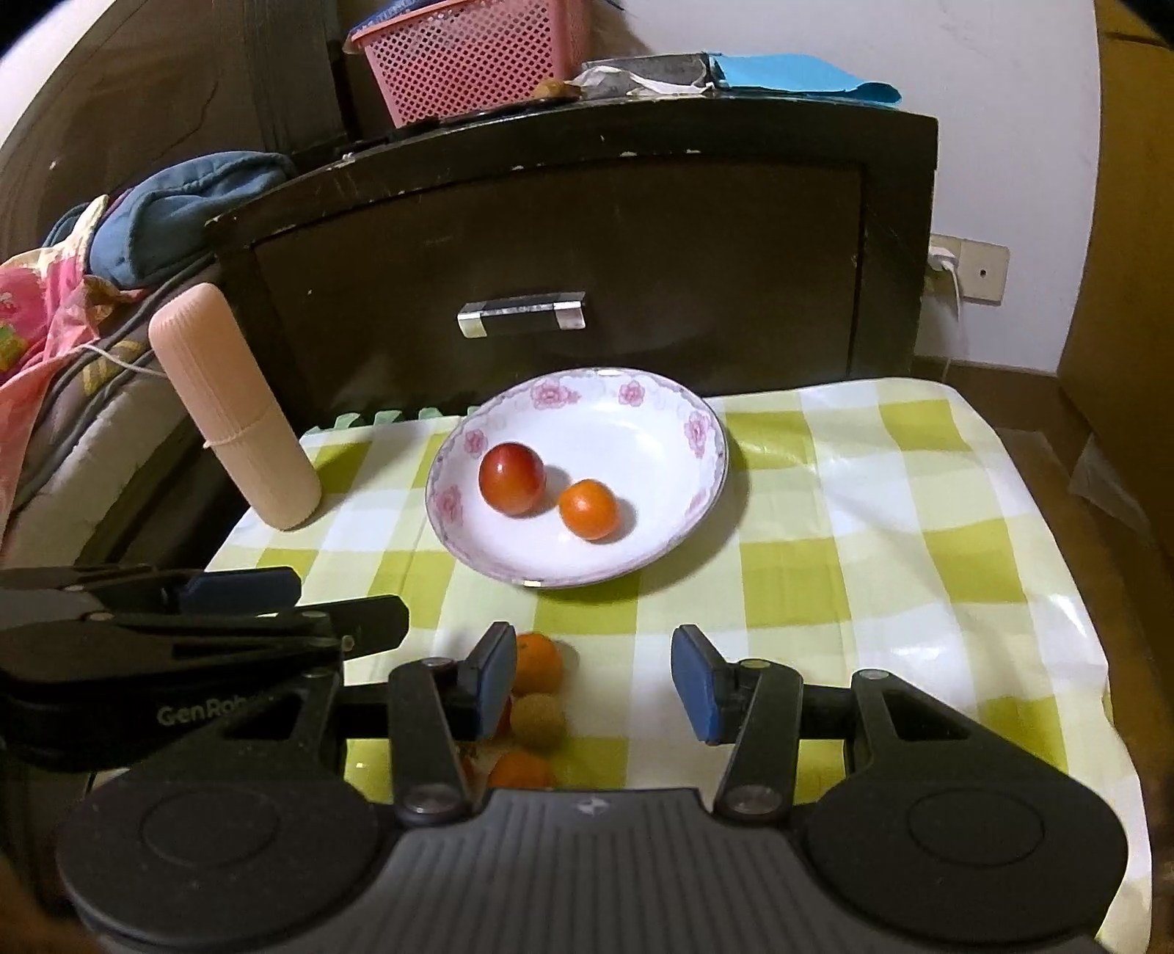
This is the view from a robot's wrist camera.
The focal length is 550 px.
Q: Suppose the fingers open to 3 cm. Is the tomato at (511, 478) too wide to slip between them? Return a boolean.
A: true
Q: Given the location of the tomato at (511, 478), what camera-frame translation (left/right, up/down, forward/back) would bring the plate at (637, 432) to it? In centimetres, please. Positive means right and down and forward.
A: [-7.9, 3.5, -5.2]
